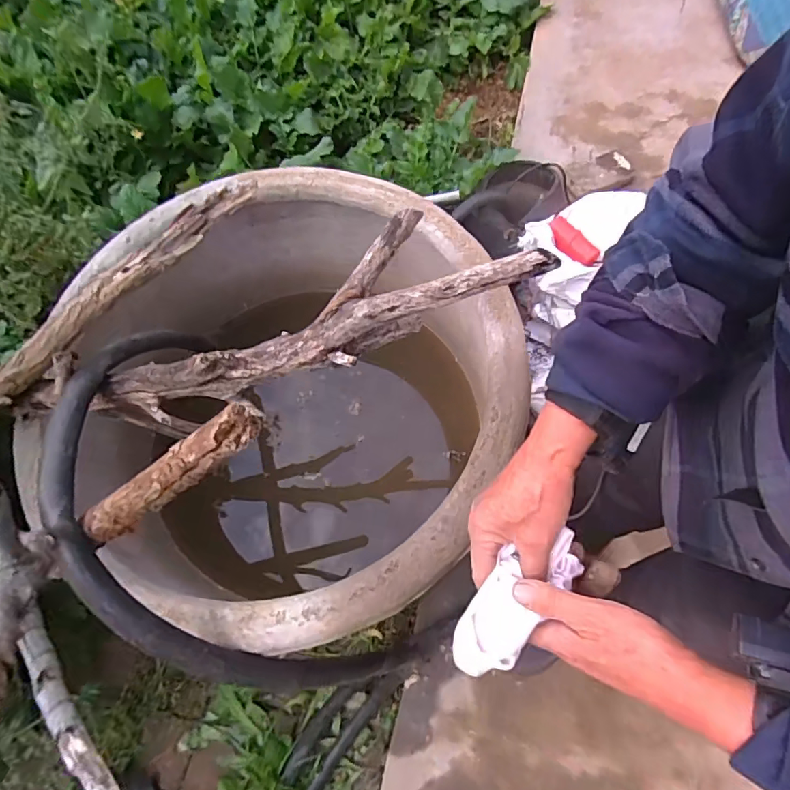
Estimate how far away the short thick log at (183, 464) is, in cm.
50.9
